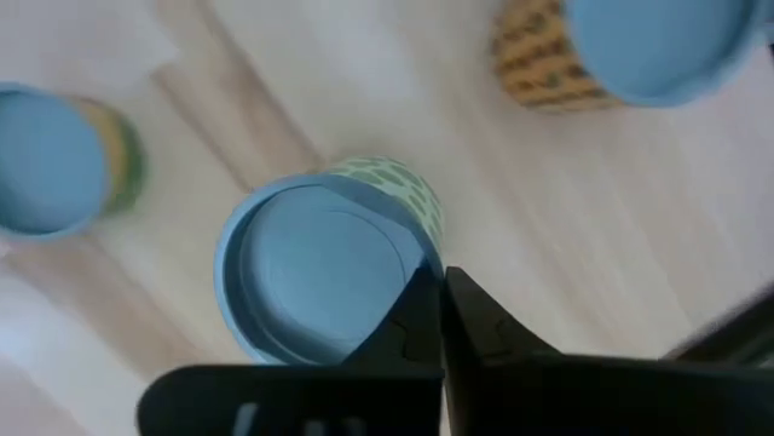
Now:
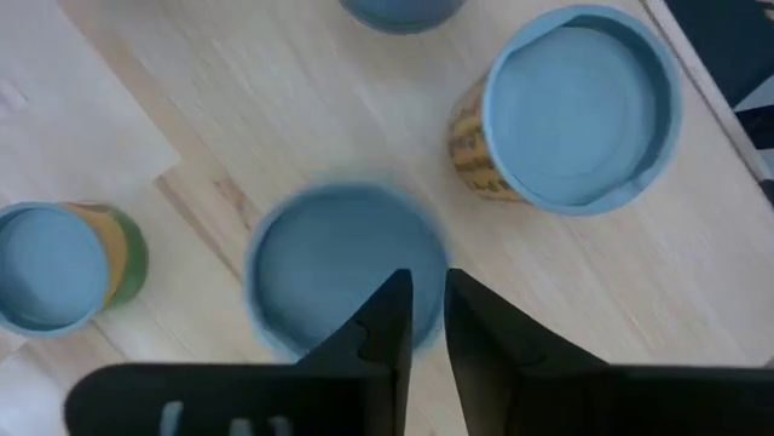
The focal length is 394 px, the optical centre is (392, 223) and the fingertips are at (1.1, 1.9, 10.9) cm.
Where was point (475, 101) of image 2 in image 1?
out of view
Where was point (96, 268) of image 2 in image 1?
[94, 169]
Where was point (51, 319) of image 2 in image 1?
[38, 222]
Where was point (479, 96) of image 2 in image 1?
out of view
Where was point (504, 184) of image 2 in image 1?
[576, 72]
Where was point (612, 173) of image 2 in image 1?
[689, 66]
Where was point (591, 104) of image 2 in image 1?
out of view
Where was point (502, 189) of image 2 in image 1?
[568, 81]
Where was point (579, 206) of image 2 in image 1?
[657, 96]
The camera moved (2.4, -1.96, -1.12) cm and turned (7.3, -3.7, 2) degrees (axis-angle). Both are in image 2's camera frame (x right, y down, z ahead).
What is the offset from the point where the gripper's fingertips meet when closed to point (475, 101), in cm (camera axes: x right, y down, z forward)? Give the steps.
In image 1: out of view, so can't triangulate
Depth ≈ 13.2 cm
Right of the camera = (x − centre x) × depth ÷ focal length = (475 − 392) × 13.2 ÷ 394 = 2.8 cm
Down from the camera = (y − centre y) × depth ÷ focal length = (101 − 223) × 13.2 ÷ 394 = -4.1 cm
Offset = (right, down, depth) − fingertips = (2.8, -4.1, 13.2) − (1.1, 1.9, 10.9) = (1.7, -6.0, 2.3) cm
Would the fingertips close on that exact spot? no
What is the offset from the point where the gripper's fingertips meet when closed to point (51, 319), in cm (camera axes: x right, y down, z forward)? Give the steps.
In image 1: (38, 222)
Lens distortion: small
With the camera's turn undone = (38, 222) rotated by (-7.3, 3.7, -2) degrees = (80, 283)
Disparity in y = 283 − 319 = -36 px
Pixels from centre = 283 − 223 = 60 px
Depth = (focal length × move down − pixels from centre × move ahead) ÷ disparity = (394 × (-1.96) − 60 × (-1.12)) ÷ (-36) = (-772.24 − (-67.2)) ÷ (-36) = -705.04 ÷ (-36) = 19.6 cm
Right of the camera ≈ -17.2 cm
Down from the camera ≈ 4.9 cm
Offset = (right, down, depth) − fingertips = (-17.2, 4.9, 19.6) − (1.1, 1.9, 10.9) = (-18.3, 3.0, 8.7) cm
Would the fingertips close on that exact spot? no
